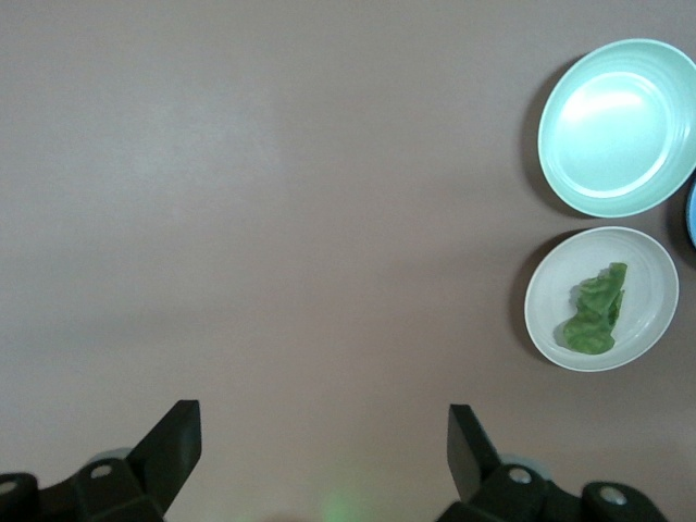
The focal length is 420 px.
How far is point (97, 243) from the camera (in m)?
0.546
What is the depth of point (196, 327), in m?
0.575
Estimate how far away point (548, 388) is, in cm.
59.8
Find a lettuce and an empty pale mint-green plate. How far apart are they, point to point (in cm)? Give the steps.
Lettuce: at (595, 313), depth ≈ 53.0 cm
Empty pale mint-green plate: at (618, 126), depth ≈ 50.1 cm
Difference in the image plane ≈ 22.8 cm
Depth difference = 53.0 - 50.1 = 2.9 cm
Straight-line distance = sqrt(difference in the image plane^2 + depth difference^2) = sqrt(22.8^2 + 2.9^2) = 23.0 cm
